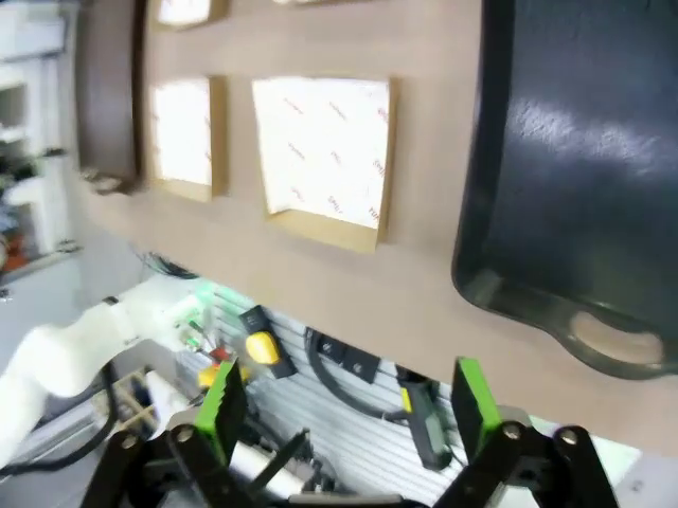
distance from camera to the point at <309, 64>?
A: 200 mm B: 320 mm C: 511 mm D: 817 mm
B

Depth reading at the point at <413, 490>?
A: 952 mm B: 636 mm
B

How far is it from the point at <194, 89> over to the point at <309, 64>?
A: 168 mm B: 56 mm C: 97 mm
A

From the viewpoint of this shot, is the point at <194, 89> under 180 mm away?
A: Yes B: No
B

